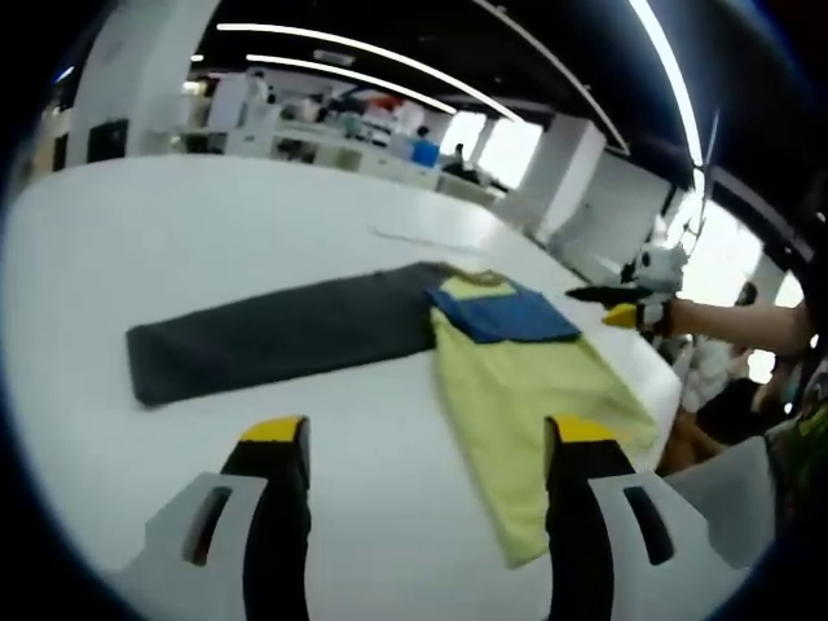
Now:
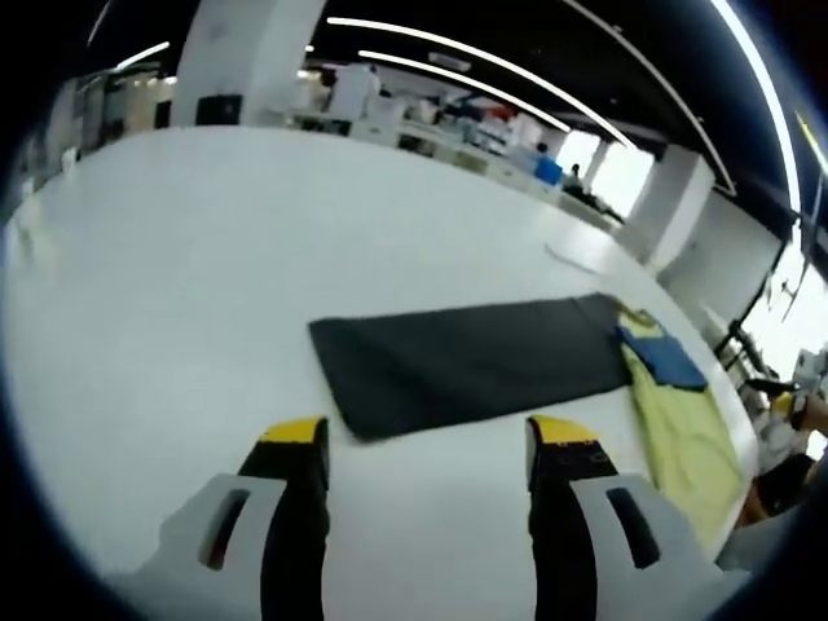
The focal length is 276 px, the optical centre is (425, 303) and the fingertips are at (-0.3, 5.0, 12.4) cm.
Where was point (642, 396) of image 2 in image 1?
[442, 358]
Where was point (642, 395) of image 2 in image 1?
[442, 357]
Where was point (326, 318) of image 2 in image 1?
[140, 326]
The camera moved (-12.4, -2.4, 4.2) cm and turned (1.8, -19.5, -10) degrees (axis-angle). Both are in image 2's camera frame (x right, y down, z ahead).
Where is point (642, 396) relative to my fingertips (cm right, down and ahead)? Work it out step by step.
Same point in image 1: (442, 358)
Lens distortion: too large to triangulate
Estimated depth ≈ 20.2 cm
Right of the camera ≈ 22.1 cm
Down from the camera ≈ 9.4 cm
From the fingertips = (right, down, depth) − fingertips = (22.1, 9.4, 20.2) − (-0.3, 5.0, 12.4) = (22.4, 4.4, 7.8) cm
Between the fingers? no
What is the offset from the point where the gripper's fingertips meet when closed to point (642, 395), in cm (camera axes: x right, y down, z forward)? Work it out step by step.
Same point in image 1: (442, 357)
Lens distortion: too large to triangulate
Estimated depth ≈ 20.3 cm
Right of the camera ≈ 22.1 cm
Down from the camera ≈ 9.3 cm
From the fingertips = (right, down, depth) − fingertips = (22.1, 9.3, 20.3) − (-0.3, 5.0, 12.4) = (22.4, 4.3, 7.9) cm
Between the fingers? no
